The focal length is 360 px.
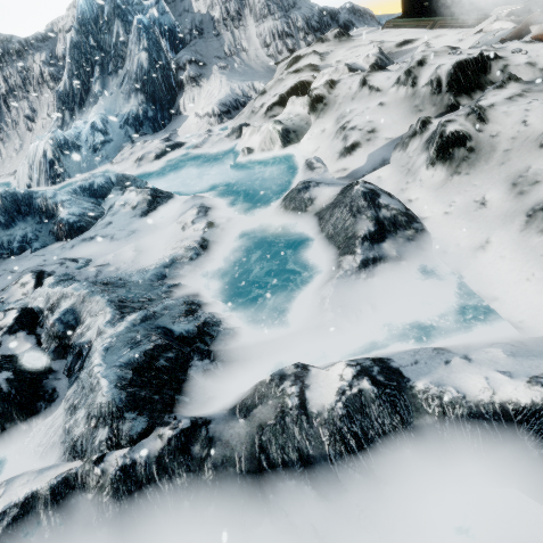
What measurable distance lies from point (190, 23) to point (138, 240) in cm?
1449

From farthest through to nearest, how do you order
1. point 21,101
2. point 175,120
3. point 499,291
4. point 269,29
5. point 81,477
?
point 21,101 → point 269,29 → point 175,120 → point 499,291 → point 81,477

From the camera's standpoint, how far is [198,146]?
1142 centimetres

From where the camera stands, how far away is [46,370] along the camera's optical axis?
4341 mm

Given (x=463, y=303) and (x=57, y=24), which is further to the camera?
(x=57, y=24)

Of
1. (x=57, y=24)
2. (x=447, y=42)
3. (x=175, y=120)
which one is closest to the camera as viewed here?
(x=447, y=42)

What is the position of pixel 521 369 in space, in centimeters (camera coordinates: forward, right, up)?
(294, 201, -80)

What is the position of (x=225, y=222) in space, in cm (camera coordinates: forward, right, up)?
(676, -84, 88)

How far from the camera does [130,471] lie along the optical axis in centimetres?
303

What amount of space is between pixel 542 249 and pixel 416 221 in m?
1.52

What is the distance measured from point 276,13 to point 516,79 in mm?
13159

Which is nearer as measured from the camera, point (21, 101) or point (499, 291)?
point (499, 291)

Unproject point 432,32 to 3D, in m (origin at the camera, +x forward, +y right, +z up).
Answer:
(11.21, 4.70, 6.97)

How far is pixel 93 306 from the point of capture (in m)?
4.81

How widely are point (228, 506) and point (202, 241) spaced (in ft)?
13.9

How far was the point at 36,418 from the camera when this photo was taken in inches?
156

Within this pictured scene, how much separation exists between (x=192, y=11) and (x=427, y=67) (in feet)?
46.9

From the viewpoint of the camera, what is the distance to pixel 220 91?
47.0ft

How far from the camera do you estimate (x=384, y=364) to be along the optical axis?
10.6 ft

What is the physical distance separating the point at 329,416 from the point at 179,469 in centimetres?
136

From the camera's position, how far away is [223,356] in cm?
402

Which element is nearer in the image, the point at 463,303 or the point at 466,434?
the point at 466,434

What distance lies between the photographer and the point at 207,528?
2762 millimetres
